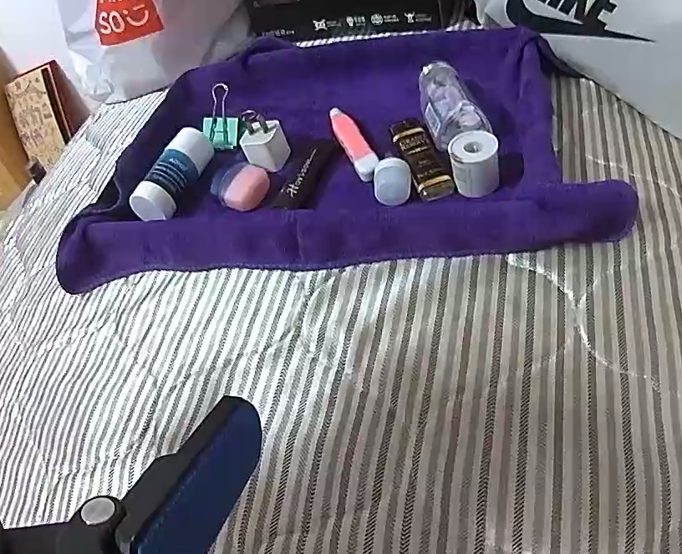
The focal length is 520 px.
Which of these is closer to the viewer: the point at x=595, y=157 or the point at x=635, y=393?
the point at x=635, y=393
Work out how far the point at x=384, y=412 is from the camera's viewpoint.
That's 0.244 m.
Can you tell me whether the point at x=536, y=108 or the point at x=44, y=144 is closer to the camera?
The point at x=536, y=108, I think.
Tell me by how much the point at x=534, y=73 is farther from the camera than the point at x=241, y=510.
The point at x=534, y=73 is farther by 0.086 m.
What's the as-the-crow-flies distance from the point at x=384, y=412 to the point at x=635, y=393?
Around 0.121 m.
